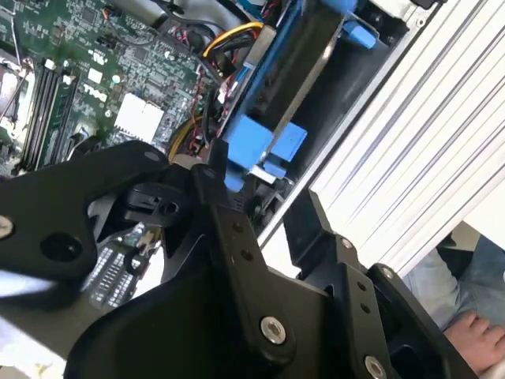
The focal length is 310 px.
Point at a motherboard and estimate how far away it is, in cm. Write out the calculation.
Pixel: (113, 88)
Opposite edges: (24, 84), (200, 71)
Span in the image = sqrt((200 - 24)**2 + (84 - 71)**2) = 176 px
Physical span ~ 19.9 cm
Depth = focal length * physical span / span in the image = 310 * 19.9 / 176 = 35.1 cm
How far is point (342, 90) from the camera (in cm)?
24.8
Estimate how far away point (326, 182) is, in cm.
41.3
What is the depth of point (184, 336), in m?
0.063
